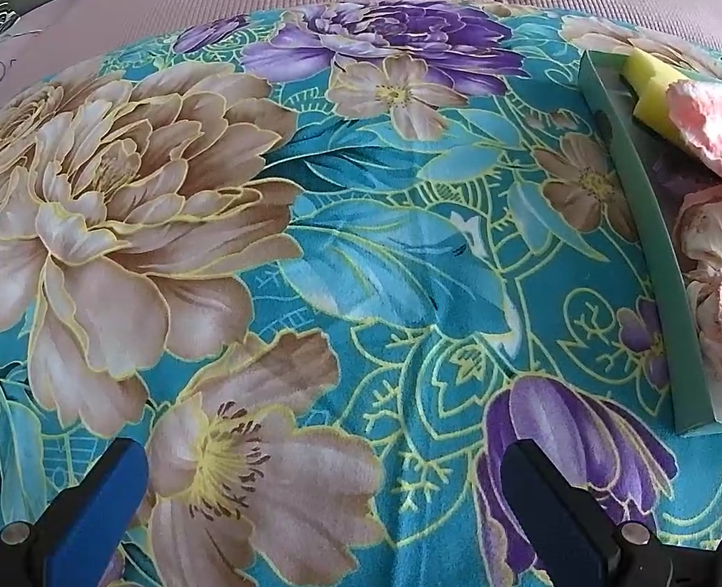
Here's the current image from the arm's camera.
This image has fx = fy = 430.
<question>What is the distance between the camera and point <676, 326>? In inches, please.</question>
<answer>5.8in.</answer>
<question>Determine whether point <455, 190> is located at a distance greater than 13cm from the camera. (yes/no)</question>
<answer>Yes.</answer>
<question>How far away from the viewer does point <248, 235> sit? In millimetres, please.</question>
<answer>204mm.</answer>
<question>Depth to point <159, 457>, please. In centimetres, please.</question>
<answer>15.9cm.</answer>
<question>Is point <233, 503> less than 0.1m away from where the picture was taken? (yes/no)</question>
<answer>No.</answer>
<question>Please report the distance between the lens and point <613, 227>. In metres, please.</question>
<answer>0.188m.</answer>
